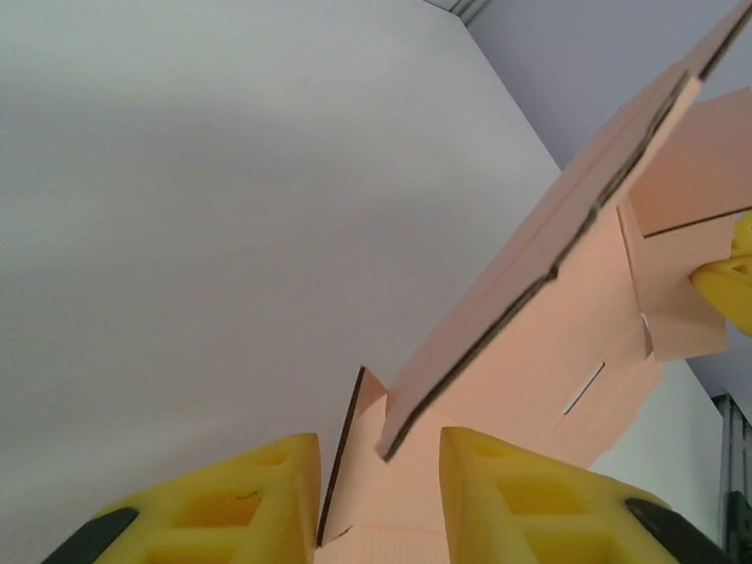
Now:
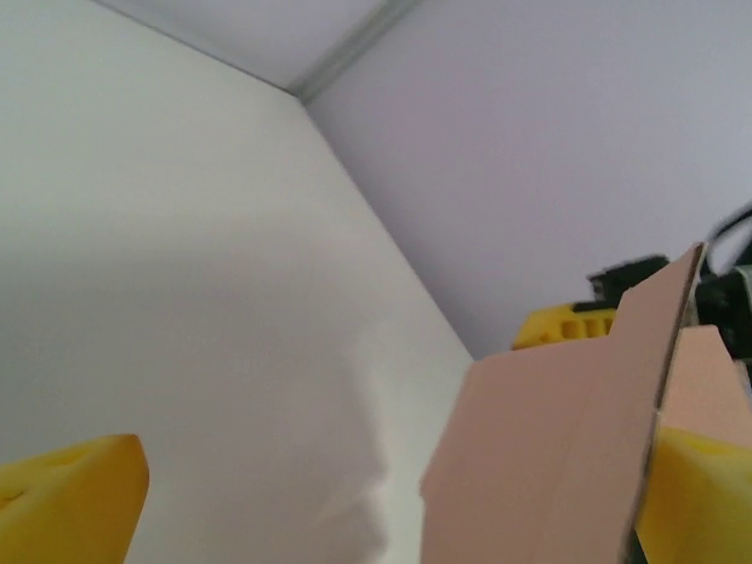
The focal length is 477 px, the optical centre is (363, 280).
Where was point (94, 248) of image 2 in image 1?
[265, 160]
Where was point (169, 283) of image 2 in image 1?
[332, 197]
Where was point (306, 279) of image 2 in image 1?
[466, 205]
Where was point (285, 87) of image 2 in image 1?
[449, 8]
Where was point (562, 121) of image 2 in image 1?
out of view
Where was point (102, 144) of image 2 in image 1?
[272, 65]
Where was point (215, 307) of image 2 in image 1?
[375, 224]
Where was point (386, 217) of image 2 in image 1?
[555, 147]
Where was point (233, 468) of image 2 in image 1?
[391, 379]
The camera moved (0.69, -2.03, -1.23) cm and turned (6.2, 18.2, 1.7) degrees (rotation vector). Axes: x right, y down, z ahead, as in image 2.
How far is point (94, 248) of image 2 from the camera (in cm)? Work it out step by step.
In image 1: (265, 160)
Lens distortion: small
Without the rotation = (265, 160) rotated by (-6.2, -18.2, -1.7) degrees = (91, 208)
Disparity in y = 208 - 248 = -40 px
Pixels from centre = 208 - 280 = -72 px
Depth = (focal length * move down - pixels from centre * move ahead) / disparity = (477 * (-2.03) - (-72) * (-1.23)) / (-40) = (-968.31 - 88.56) / (-40) = -1056.87 / (-40) = 26.4 cm
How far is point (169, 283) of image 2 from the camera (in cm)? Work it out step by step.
In image 1: (332, 197)
Lens distortion: small
Without the rotation = (332, 197) rotated by (-6.2, -18.2, -1.7) degrees = (171, 249)
Disparity in y = 249 - 283 = -34 px
Pixels from centre = 249 - 280 = -31 px
Depth = (focal length * move down - pixels from centre * move ahead) / disparity = (477 * (-2.03) - (-31) * (-1.23)) / (-34) = (-968.31 - 38.13) / (-34) = -1006.44 / (-34) = 29.6 cm
